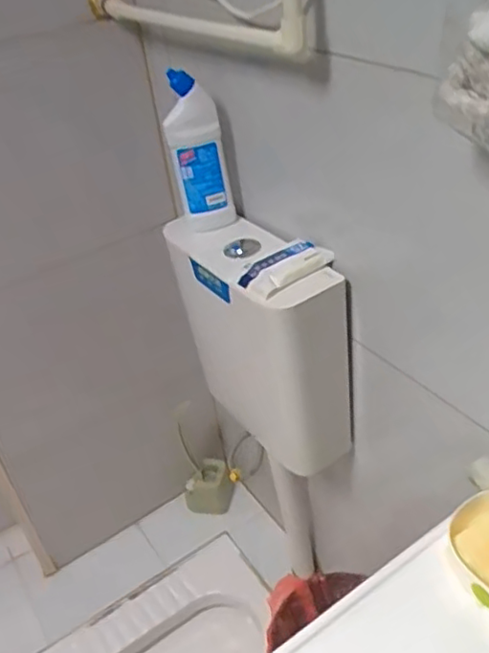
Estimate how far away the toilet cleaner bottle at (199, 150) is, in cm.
101.9
